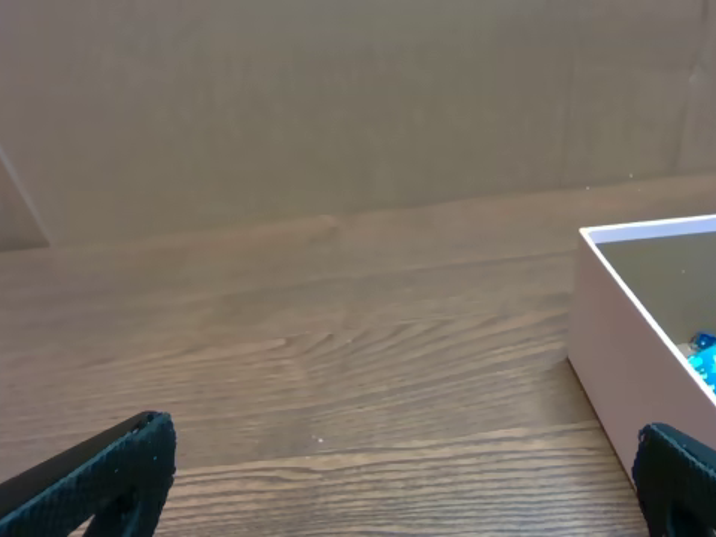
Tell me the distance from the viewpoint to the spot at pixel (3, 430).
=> 368 millimetres
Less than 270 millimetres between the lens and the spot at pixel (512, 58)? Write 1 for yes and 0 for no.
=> 0
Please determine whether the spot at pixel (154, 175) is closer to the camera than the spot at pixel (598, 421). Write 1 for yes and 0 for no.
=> 0
